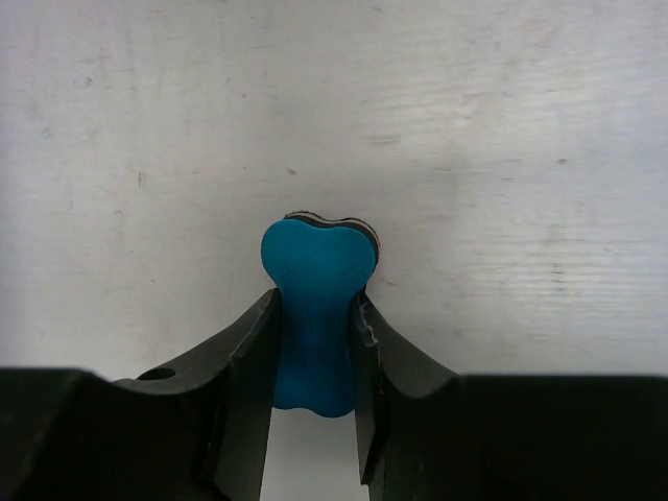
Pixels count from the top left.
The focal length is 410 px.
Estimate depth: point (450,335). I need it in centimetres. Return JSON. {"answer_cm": 15.9}
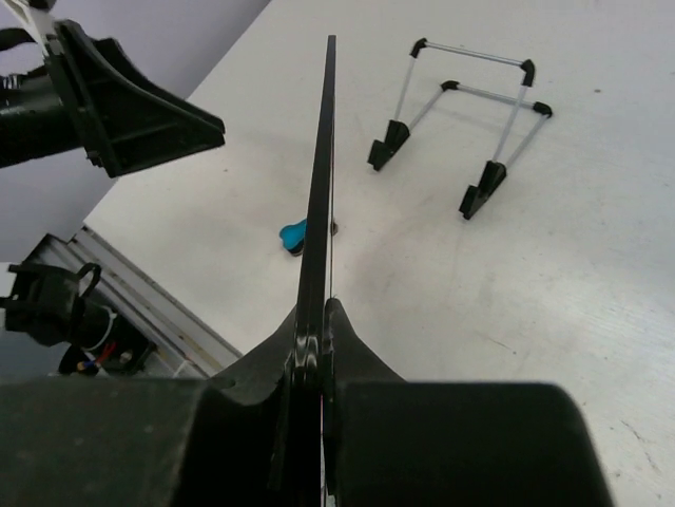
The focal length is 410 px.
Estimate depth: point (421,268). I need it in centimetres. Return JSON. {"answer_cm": 46.0}
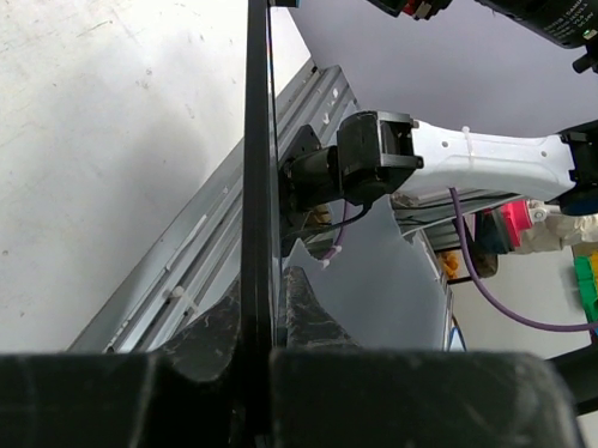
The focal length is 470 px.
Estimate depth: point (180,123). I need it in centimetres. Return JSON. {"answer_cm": 42.8}
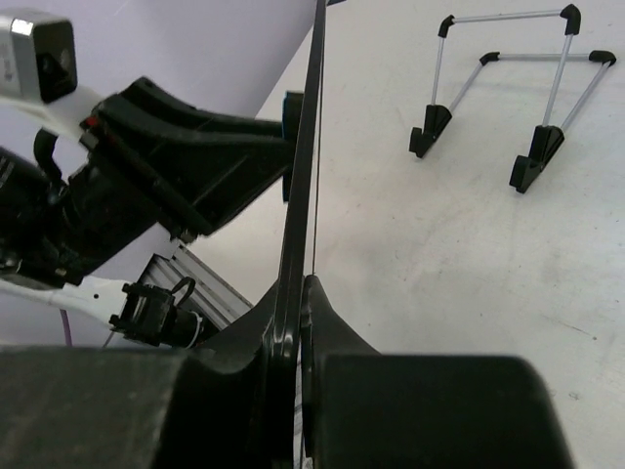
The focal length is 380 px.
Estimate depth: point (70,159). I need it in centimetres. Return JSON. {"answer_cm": 74.5}
